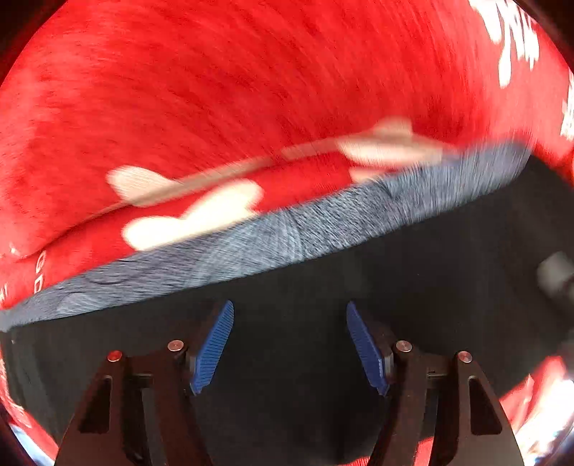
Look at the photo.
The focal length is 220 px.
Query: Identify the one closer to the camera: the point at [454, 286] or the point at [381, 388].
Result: the point at [381, 388]
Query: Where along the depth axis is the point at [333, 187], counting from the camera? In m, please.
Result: 0.16m
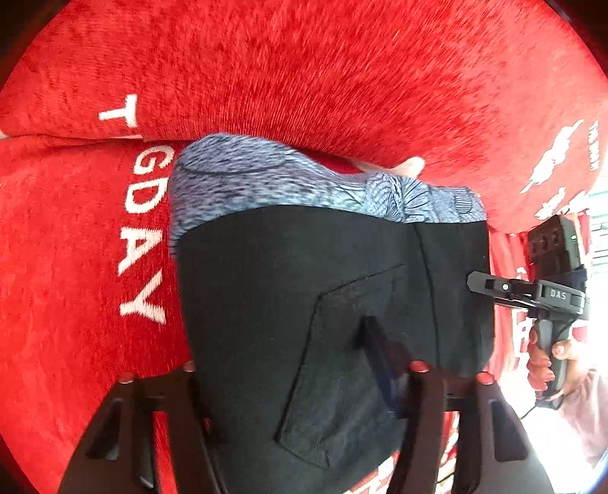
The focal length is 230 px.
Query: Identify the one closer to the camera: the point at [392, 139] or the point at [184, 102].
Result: the point at [184, 102]
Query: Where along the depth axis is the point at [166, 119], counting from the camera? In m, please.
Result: 0.13m
